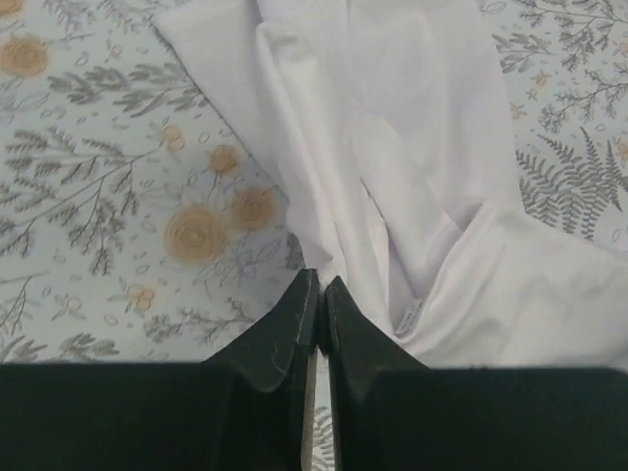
Question: Need depth of the white t-shirt @ (x=394, y=114) from the camera. In inches, please. Don't use digits.
Answer: thirteen inches

Question: Need depth of the spot at pixel (x=225, y=5) from the camera. In inches, please. Don't use digits.
Answer: thirteen inches

Question: Need depth of the spot at pixel (x=605, y=296) from the camera. In inches, please. Don't use digits.
Answer: thirteen inches

Question: Need depth of the spot at pixel (x=388, y=199) from the camera. In inches, please. Don't use digits.
Answer: twelve inches

